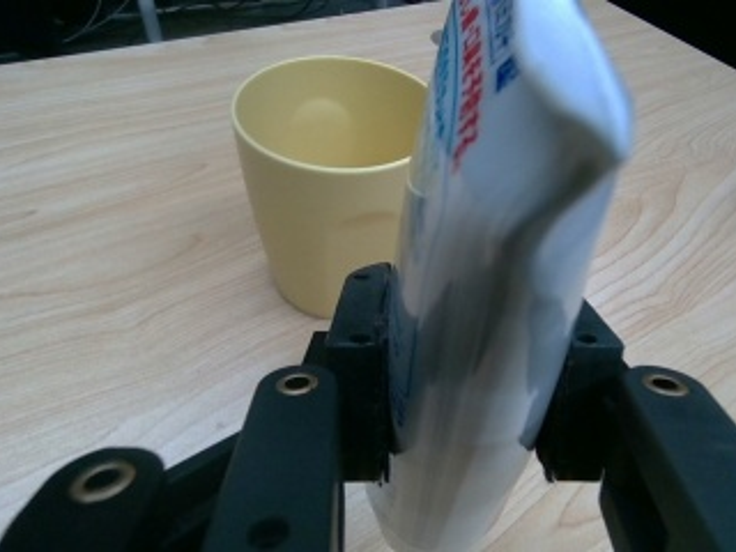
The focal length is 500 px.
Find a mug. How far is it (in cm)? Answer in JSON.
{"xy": [318, 173], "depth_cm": 17.6}
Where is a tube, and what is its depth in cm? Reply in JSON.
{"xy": [514, 196], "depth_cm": 5.6}
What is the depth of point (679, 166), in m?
0.387
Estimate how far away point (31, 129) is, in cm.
32.6
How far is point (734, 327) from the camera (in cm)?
28.5
